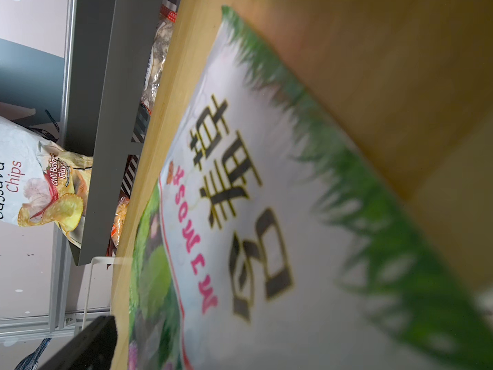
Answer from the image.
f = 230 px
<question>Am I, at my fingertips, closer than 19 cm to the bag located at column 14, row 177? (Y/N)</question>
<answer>N</answer>
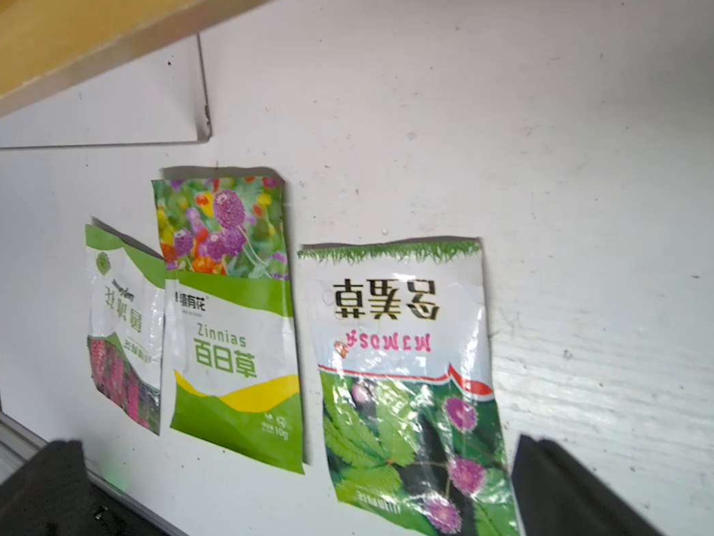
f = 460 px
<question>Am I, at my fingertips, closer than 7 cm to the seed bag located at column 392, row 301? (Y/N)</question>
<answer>N</answer>
